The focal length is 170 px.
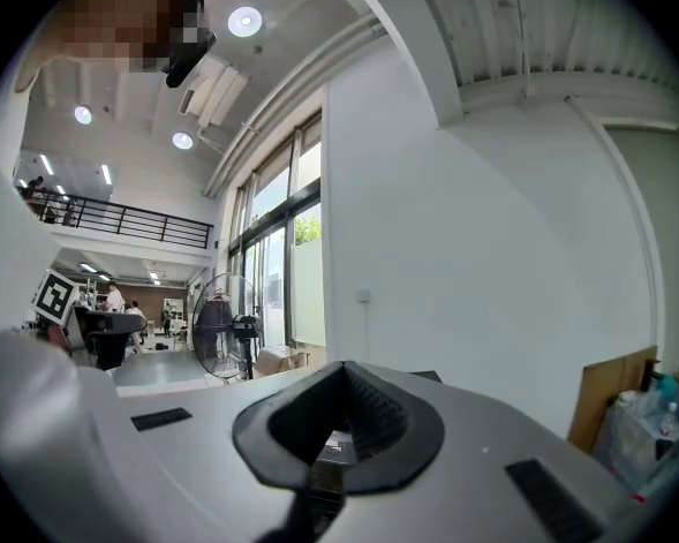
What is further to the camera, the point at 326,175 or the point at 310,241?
the point at 310,241

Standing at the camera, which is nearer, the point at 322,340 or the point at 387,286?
the point at 387,286

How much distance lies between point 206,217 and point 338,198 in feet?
17.022

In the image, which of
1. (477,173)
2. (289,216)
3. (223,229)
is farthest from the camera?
(223,229)

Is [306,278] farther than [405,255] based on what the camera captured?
Yes

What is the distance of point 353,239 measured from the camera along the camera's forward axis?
1347mm

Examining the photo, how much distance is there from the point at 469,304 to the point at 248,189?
4861 mm

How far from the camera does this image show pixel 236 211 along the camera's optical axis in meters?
4.170

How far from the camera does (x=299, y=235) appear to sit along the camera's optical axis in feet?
7.647

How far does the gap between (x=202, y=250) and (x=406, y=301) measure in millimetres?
5414

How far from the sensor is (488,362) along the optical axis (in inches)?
27.03

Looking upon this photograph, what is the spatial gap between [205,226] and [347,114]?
5039 mm

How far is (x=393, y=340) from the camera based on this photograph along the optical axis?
1048mm

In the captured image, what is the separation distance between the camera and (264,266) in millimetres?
2787

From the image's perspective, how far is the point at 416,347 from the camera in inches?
37.38

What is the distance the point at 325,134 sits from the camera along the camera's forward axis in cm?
177.1

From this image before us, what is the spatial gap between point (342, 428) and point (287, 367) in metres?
1.382

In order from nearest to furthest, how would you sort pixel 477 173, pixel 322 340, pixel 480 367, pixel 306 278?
pixel 480 367
pixel 477 173
pixel 322 340
pixel 306 278

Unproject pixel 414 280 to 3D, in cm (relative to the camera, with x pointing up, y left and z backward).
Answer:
(-5.6, -45.9, -101.7)

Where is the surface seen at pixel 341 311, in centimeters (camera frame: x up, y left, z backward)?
(-31.3, -1.7, -133.3)

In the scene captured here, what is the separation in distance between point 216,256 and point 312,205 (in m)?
3.329

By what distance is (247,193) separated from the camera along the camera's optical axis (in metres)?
3.906

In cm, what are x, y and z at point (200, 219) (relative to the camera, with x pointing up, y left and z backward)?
(157.3, 421.1, -440.4)
